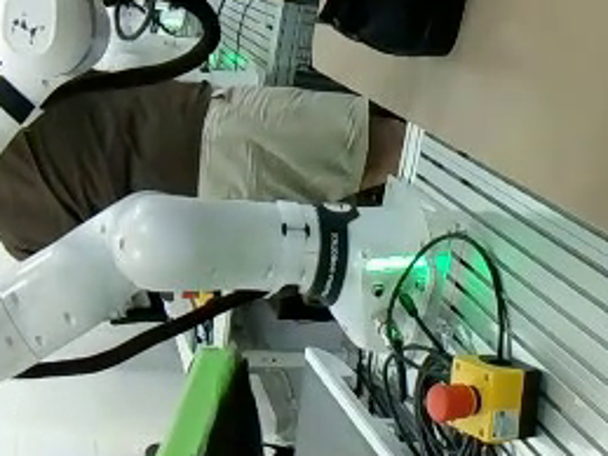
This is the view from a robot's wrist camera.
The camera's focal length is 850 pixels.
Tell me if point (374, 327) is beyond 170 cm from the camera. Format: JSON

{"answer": false}

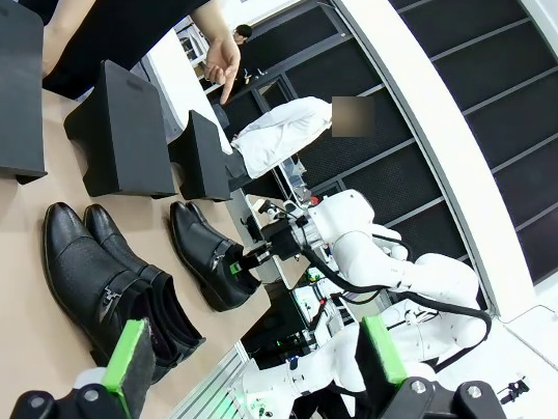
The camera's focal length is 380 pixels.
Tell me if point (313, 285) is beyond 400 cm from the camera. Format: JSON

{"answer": false}

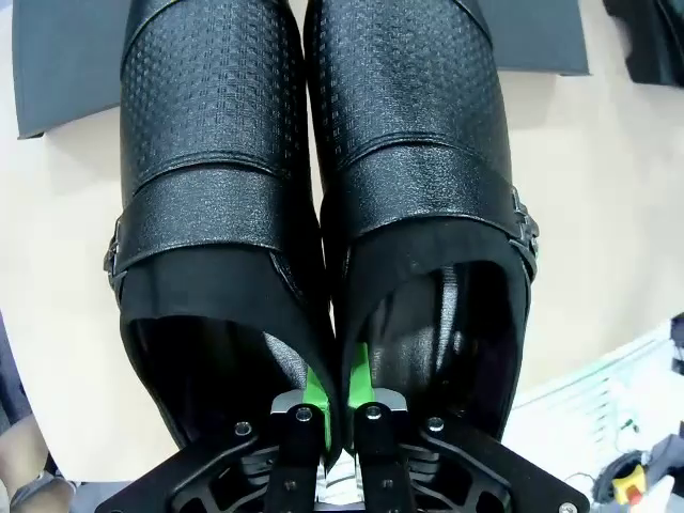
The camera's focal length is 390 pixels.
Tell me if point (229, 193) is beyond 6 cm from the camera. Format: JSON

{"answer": true}

